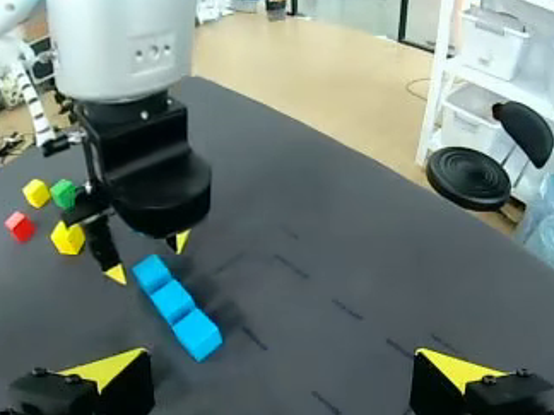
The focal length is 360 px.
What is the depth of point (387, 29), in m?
3.127
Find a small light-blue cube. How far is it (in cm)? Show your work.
Location: (194, 330)
Opposite edges: (184, 318), (213, 351)
Span in the image = √((213 − 184)² + (351 − 318)²) = 44 px
True span ≈ 3.7 cm
Distance = focal length × true span / span in the image = 360 × 3.7 / 44 = 30.3 cm
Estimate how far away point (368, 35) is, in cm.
323.1
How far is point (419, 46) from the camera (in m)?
3.028
